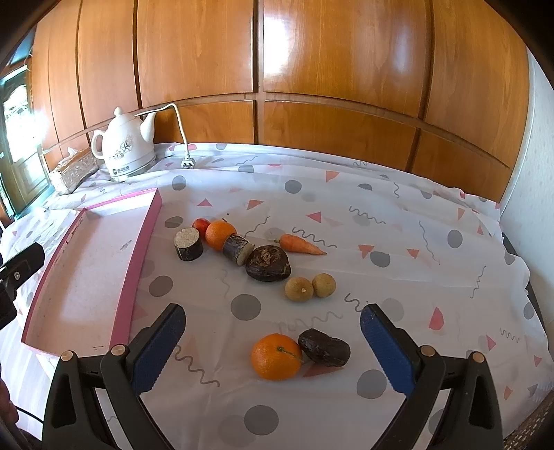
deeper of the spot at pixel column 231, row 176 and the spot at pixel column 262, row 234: spot at pixel column 231, row 176
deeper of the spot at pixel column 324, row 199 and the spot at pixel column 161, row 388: spot at pixel column 324, row 199
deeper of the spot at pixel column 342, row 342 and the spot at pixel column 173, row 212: spot at pixel column 173, row 212
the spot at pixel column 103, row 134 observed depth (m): 0.382
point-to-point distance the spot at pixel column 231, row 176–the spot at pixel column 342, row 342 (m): 0.338
